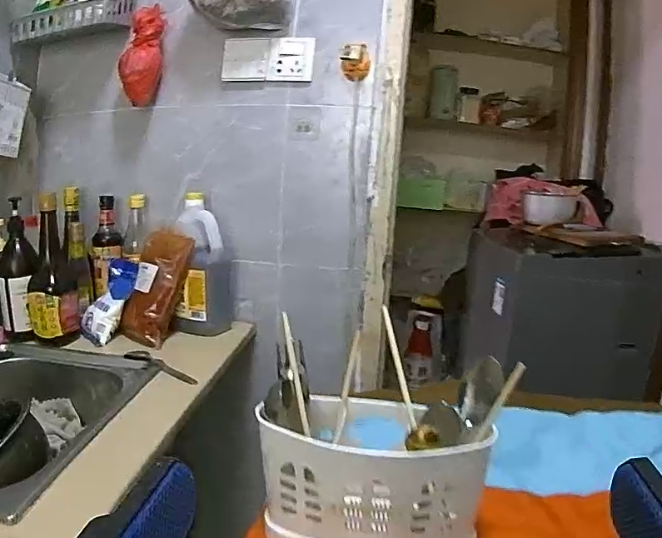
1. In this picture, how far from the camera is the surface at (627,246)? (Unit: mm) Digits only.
1328
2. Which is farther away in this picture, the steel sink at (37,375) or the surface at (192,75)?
surface at (192,75)
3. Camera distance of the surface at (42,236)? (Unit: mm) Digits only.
804
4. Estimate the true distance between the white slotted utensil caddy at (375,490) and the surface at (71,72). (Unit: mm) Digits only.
1025
